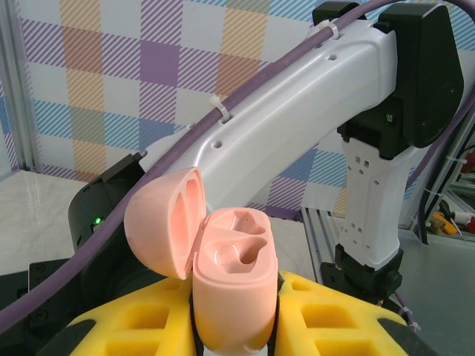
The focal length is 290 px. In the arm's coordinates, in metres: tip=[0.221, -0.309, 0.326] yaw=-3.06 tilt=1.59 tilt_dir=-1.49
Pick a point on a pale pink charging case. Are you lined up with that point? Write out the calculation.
Pale pink charging case: pixel (231, 297)
Spot straight below the gripper: (235, 289)
Error right in the picture ≈ -0.005 m
Error up in the picture ≈ -0.025 m
Picture right, in the arm's axes = (cos(yaw), sin(yaw)) = (cos(-3.06), sin(-3.06)) = (-0.997, -0.082)
Picture up, in the arm's axes = (-sin(yaw), cos(yaw)) = (0.082, -0.997)
Move = error right × picture right + error up × picture up = -0.005 × (-0.997, -0.082) + (-0.025) × (0.082, -0.997) = (0.003, 0.025) m
Goal = tip + move = (0.221, -0.309) + (0.003, 0.025) = (0.224, -0.284) m
Length of the move = √(0.003² + 0.025²) = 0.025 m
Lined up (within 0.02 m)? 0.025 ≥ 0.02, so no
